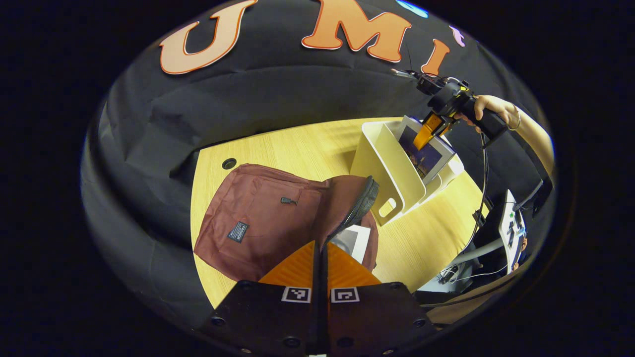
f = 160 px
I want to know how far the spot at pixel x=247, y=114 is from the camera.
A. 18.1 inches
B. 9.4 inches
A
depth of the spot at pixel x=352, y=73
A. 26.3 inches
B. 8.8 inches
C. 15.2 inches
C
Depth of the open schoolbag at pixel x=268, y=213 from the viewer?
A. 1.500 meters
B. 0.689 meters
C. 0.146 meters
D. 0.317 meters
D
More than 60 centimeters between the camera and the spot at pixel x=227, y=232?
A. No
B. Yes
A
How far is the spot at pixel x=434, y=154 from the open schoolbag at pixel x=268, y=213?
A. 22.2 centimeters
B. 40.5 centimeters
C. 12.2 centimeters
B
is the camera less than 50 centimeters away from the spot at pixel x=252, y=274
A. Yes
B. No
A
